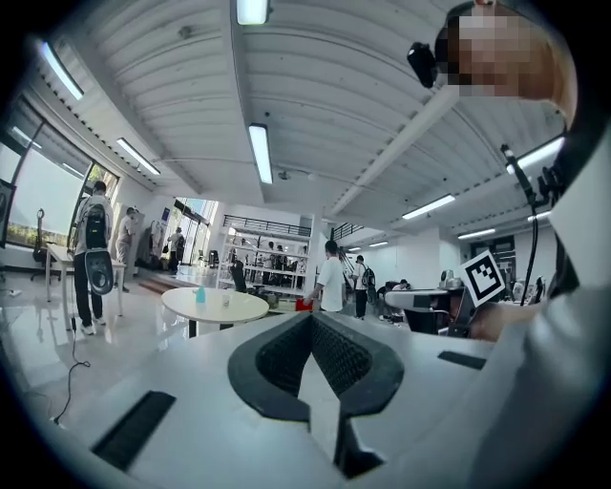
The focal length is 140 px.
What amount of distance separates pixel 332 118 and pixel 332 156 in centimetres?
66.5

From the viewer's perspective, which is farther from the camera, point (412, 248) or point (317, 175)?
point (412, 248)

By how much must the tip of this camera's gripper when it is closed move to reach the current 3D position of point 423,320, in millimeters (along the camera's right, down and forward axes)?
(180, 73, 73)

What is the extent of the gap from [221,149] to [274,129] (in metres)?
1.073

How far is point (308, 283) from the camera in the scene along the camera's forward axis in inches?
135.32

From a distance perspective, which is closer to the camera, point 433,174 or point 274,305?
point 433,174

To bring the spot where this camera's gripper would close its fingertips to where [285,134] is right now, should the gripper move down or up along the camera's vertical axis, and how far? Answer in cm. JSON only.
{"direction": "up", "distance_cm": 155.0}

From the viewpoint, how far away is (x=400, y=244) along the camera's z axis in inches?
203.01

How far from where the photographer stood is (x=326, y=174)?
98.75 inches

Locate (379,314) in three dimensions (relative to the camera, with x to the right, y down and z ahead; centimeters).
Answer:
(203.5, 205.3, 364.5)

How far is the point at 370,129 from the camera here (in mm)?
1426

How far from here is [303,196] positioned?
137.70 inches

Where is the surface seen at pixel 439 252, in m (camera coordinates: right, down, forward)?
(3.996, 0.289, 3.499)

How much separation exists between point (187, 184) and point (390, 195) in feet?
15.602

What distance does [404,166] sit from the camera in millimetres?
1880

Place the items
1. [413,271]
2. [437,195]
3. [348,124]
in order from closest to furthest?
[348,124]
[437,195]
[413,271]

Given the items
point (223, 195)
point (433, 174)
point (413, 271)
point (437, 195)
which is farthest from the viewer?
point (413, 271)

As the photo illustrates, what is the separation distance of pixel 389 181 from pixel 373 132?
1.147 metres

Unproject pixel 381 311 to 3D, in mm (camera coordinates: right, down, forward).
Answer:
(2090, 1971, 3651)

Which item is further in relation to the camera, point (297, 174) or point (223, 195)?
point (223, 195)

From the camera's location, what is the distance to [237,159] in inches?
88.30

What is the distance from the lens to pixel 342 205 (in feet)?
10.993

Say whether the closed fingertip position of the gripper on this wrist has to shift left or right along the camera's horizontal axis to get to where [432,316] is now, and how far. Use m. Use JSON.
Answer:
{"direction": "right", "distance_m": 0.188}

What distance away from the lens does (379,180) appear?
2.382 metres

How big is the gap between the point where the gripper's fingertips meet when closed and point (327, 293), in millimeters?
1769

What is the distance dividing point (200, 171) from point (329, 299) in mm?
3673

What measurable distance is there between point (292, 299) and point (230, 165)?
3099mm
